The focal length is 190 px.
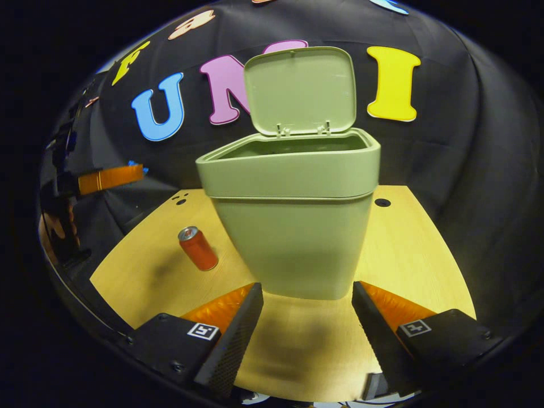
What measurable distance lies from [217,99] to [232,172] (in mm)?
500

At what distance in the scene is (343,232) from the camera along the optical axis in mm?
183

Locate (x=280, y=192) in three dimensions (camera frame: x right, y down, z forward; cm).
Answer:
(0.8, -1.2, 17.2)

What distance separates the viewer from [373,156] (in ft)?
0.445

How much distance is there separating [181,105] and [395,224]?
851 millimetres

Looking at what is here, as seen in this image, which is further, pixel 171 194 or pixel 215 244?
pixel 171 194

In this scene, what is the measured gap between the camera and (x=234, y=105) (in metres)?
0.499

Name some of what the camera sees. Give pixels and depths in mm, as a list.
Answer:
- bin (293, 226): 197 mm
- whole can (198, 248): 378 mm

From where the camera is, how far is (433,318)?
46mm

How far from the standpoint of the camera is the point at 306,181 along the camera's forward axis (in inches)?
6.20

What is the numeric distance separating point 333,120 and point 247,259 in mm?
301

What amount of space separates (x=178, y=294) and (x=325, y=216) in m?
0.412

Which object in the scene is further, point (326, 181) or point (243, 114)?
point (243, 114)

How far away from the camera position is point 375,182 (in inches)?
6.02

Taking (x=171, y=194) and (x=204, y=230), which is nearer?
(x=204, y=230)

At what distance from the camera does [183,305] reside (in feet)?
1.047

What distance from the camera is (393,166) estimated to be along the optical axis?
0.514m

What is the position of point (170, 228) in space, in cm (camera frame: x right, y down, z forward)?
(-40.7, 10.0, 62.9)
